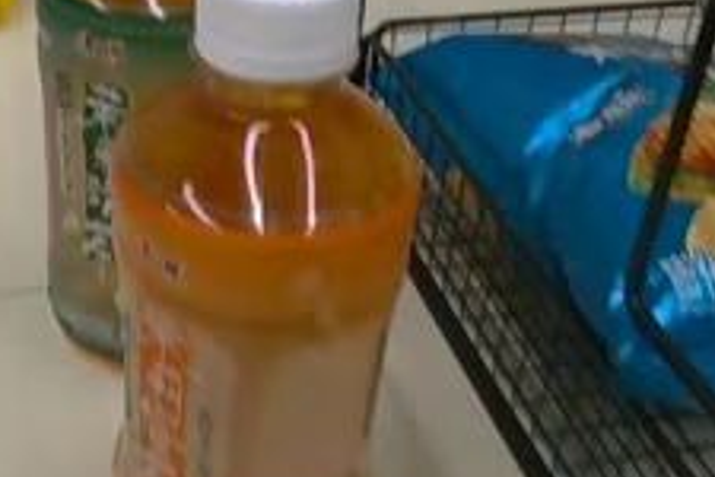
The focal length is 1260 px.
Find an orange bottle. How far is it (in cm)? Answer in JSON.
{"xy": [265, 310], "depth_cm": 22.9}
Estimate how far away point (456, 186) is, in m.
0.367
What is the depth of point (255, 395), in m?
0.240
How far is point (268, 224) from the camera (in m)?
0.226
